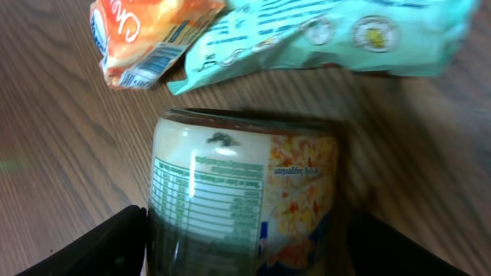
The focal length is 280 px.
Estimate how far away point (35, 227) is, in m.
0.217
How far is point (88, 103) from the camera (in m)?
0.191
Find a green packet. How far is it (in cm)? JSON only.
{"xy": [366, 17], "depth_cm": 8.4}
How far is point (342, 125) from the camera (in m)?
0.126
